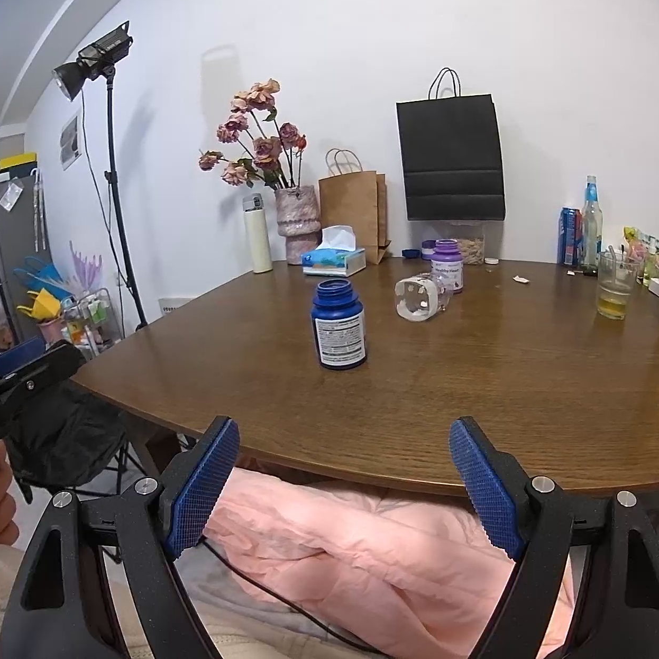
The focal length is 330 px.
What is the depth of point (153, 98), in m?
0.968
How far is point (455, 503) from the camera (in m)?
0.235
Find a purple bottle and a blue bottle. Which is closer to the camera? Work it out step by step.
Purple bottle: at (448, 266), depth: about 56.3 cm
Blue bottle: at (339, 325), depth: about 35.9 cm
Compare the depths: 35.9 < 56.3
Answer: blue bottle
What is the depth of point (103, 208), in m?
1.331
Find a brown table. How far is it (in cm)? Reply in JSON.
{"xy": [509, 384], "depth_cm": 31.3}
